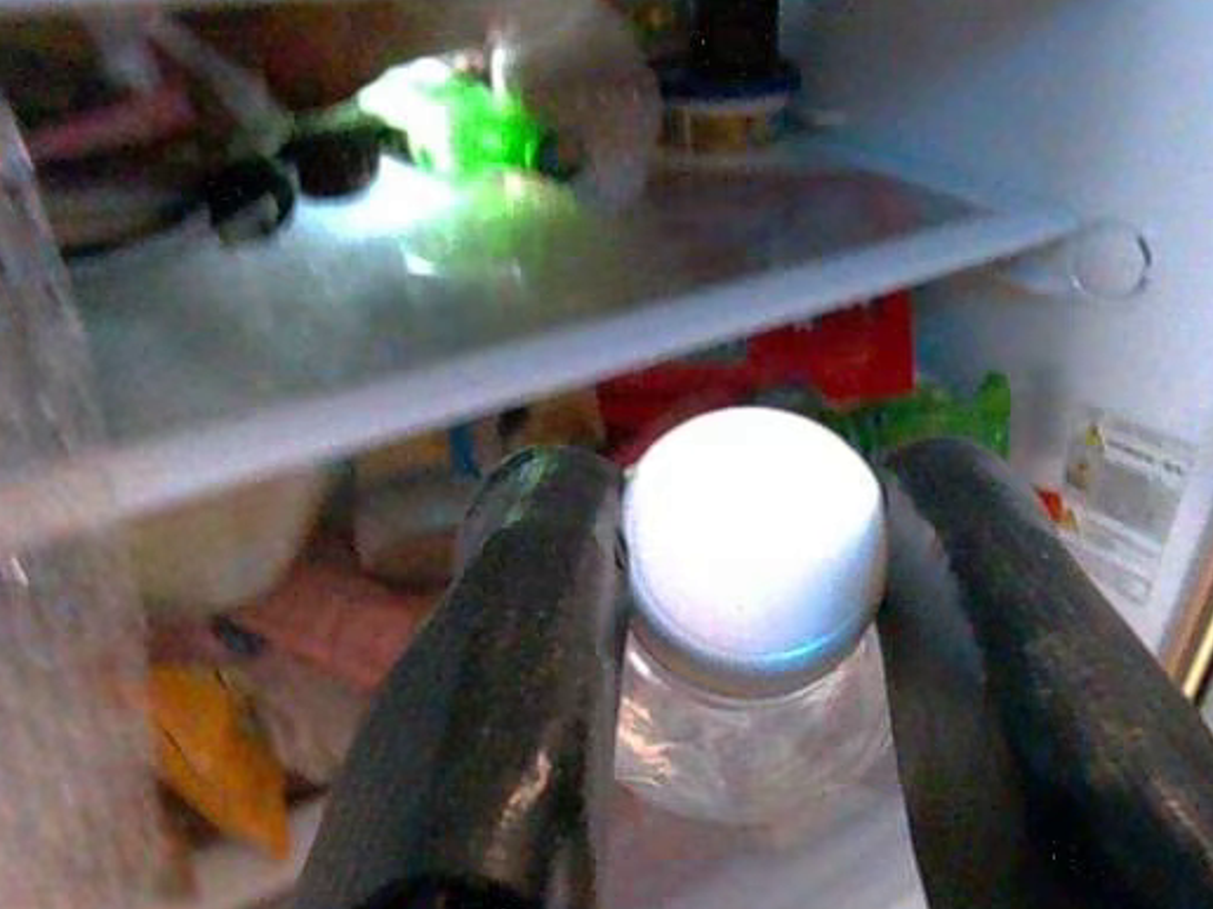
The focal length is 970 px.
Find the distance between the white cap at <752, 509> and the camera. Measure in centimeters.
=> 9.2 cm
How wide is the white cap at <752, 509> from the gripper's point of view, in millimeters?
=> 24 mm
